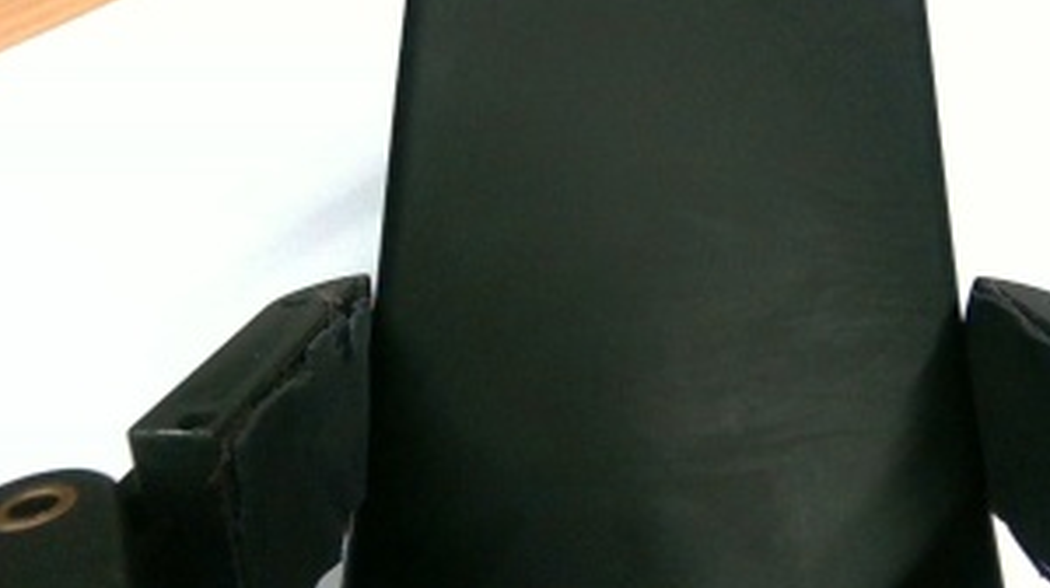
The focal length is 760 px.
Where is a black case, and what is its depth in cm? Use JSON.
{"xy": [673, 533], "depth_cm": 9.0}
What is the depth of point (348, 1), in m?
0.274
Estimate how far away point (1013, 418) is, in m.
0.087
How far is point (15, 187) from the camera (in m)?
0.230
